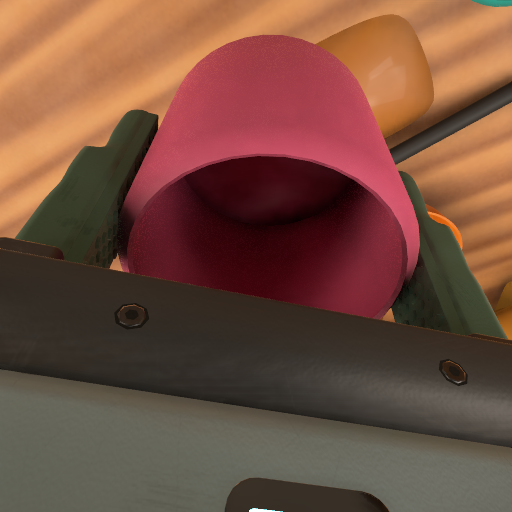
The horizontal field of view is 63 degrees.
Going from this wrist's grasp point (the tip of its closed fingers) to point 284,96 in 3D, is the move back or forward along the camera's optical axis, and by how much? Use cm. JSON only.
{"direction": "back", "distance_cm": 5.0}

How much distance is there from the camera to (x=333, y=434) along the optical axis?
0.175 feet

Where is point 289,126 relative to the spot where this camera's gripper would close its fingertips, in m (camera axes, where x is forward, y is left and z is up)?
(-0.062, -0.002, -0.005)

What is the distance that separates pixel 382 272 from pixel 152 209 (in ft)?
0.247

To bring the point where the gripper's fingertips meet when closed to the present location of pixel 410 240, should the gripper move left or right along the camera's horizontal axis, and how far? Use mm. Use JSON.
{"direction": "right", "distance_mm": 32}

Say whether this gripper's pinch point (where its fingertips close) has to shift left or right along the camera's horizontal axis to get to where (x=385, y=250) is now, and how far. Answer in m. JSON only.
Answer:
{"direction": "right", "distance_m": 0.035}

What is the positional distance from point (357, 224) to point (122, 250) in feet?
0.284

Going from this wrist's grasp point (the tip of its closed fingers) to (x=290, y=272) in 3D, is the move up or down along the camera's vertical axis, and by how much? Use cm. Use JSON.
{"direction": "down", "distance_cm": 3.8}

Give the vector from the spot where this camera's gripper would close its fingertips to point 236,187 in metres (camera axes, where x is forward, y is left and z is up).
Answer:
(0.026, 0.013, -0.003)

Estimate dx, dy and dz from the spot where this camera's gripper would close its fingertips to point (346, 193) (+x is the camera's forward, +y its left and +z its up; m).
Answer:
(0.024, -0.033, -0.006)

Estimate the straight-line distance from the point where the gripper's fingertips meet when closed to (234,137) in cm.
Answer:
6.3

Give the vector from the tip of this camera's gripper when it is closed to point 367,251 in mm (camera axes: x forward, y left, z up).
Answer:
(-8, -33, -30)

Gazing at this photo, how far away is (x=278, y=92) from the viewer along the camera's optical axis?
3.96 inches

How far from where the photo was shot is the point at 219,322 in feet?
0.206

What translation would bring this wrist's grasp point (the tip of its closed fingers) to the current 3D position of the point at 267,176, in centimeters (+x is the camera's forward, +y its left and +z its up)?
(2.2, 0.0, 0.1)

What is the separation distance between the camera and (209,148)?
0.088m

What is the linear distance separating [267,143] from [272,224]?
0.335 ft

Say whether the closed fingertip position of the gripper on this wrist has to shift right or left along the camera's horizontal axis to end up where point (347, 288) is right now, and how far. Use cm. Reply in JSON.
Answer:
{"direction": "right", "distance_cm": 2.6}

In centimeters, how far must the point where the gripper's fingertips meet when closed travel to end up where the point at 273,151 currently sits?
6.4

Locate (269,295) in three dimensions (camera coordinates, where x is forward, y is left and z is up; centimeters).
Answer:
(15.6, -0.5, -1.5)
